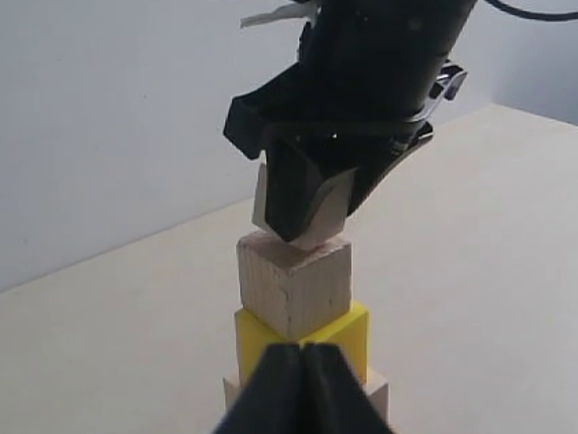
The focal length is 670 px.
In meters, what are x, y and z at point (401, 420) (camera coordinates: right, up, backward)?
(0.087, -0.157, -0.521)

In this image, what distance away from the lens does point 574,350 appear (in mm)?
583

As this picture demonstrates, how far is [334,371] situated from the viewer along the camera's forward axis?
104 millimetres

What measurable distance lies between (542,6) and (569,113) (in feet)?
0.92

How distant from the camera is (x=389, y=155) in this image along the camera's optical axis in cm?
34.8

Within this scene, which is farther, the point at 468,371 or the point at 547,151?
the point at 547,151

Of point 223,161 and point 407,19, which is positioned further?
point 223,161

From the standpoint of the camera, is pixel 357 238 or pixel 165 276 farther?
pixel 357 238

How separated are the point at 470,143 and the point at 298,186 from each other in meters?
0.72

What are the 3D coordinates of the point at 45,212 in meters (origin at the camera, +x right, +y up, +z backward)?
(-0.250, 0.005, -0.704)

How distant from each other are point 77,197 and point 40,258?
0.07 m

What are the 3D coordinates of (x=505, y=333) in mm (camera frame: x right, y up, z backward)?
(195, -104, -608)

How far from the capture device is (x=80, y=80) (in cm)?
67.6

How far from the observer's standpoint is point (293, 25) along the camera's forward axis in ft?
2.68

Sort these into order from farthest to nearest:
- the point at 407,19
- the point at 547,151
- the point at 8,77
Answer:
1. the point at 547,151
2. the point at 8,77
3. the point at 407,19

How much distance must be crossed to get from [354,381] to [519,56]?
1.15 meters

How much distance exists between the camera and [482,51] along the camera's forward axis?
1.08m

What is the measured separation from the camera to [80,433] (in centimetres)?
52.7

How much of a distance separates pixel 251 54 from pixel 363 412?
0.74m

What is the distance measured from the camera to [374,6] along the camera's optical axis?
0.30 meters

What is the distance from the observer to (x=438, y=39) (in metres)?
0.31

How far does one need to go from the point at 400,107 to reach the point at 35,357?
1.423 ft

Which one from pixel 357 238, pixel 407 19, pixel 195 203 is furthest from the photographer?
pixel 195 203
